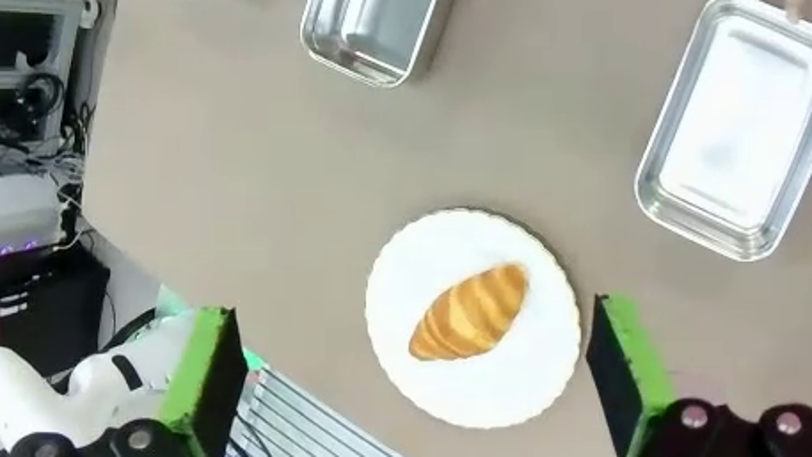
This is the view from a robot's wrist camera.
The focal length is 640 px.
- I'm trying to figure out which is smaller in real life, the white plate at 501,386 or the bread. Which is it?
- The bread.
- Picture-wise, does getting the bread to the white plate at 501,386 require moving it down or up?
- Down.
